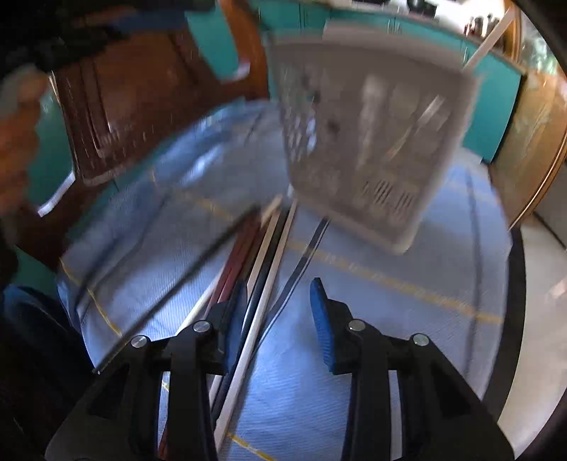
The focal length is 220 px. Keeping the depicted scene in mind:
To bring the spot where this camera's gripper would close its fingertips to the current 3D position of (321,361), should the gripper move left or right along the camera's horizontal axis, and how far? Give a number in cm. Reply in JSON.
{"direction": "right", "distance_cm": 2.7}

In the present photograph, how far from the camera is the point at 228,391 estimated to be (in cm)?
11.7

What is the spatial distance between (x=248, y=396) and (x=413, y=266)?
0.164 meters

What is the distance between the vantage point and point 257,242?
0.615ft

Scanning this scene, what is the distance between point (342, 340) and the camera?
0.073m

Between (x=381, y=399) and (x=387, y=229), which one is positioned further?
(x=387, y=229)

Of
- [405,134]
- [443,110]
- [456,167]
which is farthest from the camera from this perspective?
[456,167]

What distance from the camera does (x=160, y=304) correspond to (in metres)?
0.160

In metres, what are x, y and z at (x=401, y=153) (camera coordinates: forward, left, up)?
(0.113, -0.075, 0.047)

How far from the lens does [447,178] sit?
21.1 cm

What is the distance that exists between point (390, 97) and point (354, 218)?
0.373 feet

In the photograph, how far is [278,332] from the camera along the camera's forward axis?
0.142 m

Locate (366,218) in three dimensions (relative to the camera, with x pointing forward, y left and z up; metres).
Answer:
(0.176, -0.073, 0.010)

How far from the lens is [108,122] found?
0.150 meters

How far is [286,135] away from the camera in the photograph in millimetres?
173

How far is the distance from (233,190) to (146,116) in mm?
136

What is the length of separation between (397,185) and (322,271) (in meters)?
0.087

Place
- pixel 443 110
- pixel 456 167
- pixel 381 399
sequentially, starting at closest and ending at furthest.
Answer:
pixel 381 399 < pixel 443 110 < pixel 456 167

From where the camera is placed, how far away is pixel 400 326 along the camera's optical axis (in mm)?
132

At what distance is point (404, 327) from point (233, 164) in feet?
0.818

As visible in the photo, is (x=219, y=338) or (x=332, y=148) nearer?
(x=219, y=338)

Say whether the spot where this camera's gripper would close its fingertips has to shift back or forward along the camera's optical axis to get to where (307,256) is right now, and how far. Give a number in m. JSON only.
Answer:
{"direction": "forward", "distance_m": 0.050}

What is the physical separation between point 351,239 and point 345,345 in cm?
12.6

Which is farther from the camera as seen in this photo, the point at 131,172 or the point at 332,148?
the point at 131,172

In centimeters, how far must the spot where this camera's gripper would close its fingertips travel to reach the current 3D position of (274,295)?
3.4

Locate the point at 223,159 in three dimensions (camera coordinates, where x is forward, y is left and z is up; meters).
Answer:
(0.268, 0.074, 0.093)

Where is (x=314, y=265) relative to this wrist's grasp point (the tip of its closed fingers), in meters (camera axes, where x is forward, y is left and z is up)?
(0.045, -0.027, 0.008)
